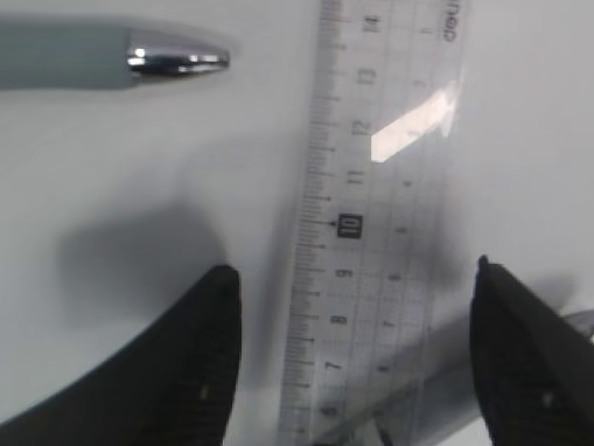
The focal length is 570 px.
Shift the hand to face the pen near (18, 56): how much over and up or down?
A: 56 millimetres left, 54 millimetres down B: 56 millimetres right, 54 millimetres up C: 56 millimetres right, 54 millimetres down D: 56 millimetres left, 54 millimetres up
D: 56 millimetres left, 54 millimetres up
